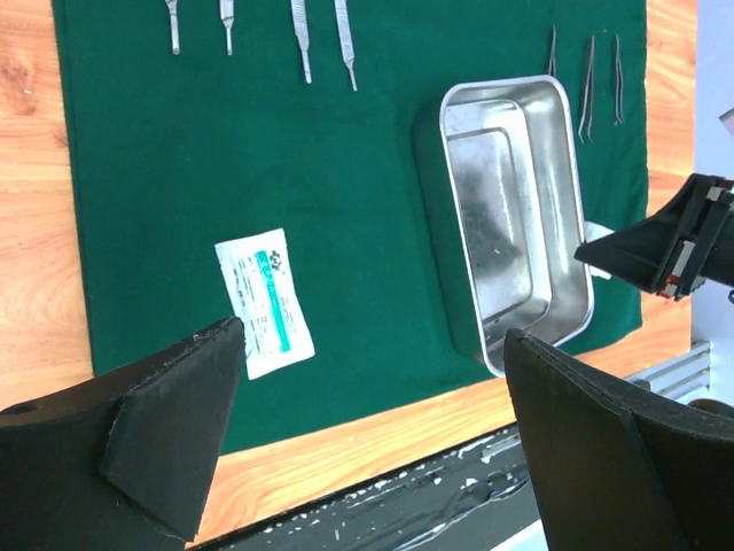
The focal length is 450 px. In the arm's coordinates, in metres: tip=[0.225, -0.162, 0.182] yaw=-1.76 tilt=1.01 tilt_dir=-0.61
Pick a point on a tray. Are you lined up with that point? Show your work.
Tray: pixel (496, 157)
Going straight down, the gripper lands at: (233, 306)
Offset right in the picture ≈ 0.239 m
Offset up in the picture ≈ 0.136 m
Picture right, in the arm's axes = (cos(yaw), sin(yaw)) = (cos(-1.76), sin(-1.76)) = (-0.188, -0.982)
Picture up, in the arm's axes = (-sin(yaw), cos(yaw)) = (0.982, -0.188)
Move = offset right × picture right + offset up × picture up = 0.239 × (-0.188, -0.982) + 0.136 × (0.982, -0.188) = (0.089, -0.260) m
New position = tip + move = (0.225, -0.162) + (0.089, -0.260) = (0.314, -0.422) m
Length of the move = √(0.089² + (-0.260)²) = 0.275 m
Lined up (within 0.02 m)? 0.275 ≥ 0.02, so no
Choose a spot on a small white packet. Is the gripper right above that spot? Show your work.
Small white packet: pixel (254, 263)
Going straight down, the gripper lands at: (233, 306)
Offset right in the picture ≈ 0.013 m
Offset up in the picture ≈ 0.028 m
Picture right, in the arm's axes = (cos(yaw), sin(yaw)) = (cos(-1.76), sin(-1.76)) = (-0.188, -0.982)
Picture up, in the arm's axes = (-sin(yaw), cos(yaw)) = (0.982, -0.188)
Move = offset right × picture right + offset up × picture up = 0.013 × (-0.188, -0.982) + 0.028 × (0.982, -0.188) = (0.025, -0.018) m
New position = tip + move = (0.225, -0.162) + (0.025, -0.018) = (0.250, -0.180) m
Length of the move = √(0.025² + (-0.018)²) = 0.031 m
Lined up (within 0.02 m)? 0.031 ≥ 0.02, so no
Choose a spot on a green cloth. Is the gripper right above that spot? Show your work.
Green cloth: pixel (202, 148)
Going straight down, the gripper lands at: (233, 306)
Offset right in the picture ≈ -0.023 m
Offset up in the picture ≈ 0.098 m
Picture right, in the arm's axes = (cos(yaw), sin(yaw)) = (cos(-1.76), sin(-1.76)) = (-0.188, -0.982)
Picture up, in the arm's axes = (-sin(yaw), cos(yaw)) = (0.982, -0.188)
Move = offset right × picture right + offset up × picture up = -0.023 × (-0.188, -0.982) + 0.098 × (0.982, -0.188) = (0.101, 0.004) m
New position = tip + move = (0.225, -0.162) + (0.101, 0.004) = (0.326, -0.158) m
Length of the move = √(0.101² + 0.004²) = 0.101 m
Lined up (within 0.02 m)? 0.101 ≥ 0.02, so no
